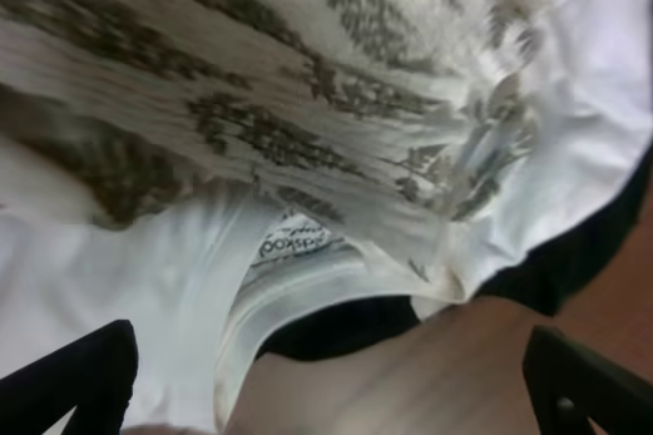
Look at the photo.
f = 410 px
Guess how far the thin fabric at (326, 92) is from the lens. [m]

0.148

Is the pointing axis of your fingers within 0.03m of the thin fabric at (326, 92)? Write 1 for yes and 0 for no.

0

